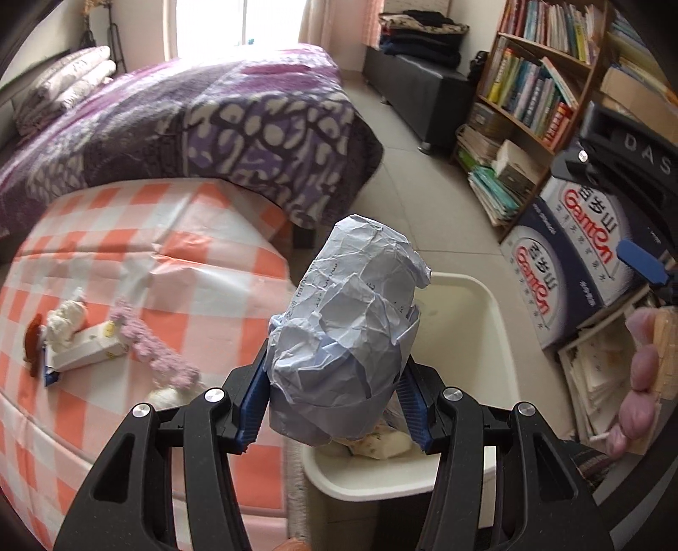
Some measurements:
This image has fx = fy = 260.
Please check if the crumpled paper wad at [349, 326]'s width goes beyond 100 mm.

No

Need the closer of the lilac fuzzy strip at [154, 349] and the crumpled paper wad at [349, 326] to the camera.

The crumpled paper wad

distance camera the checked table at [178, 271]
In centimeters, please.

23.7 cm

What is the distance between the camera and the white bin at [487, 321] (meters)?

0.271 m

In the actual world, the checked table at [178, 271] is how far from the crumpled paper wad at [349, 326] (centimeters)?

23.2 cm

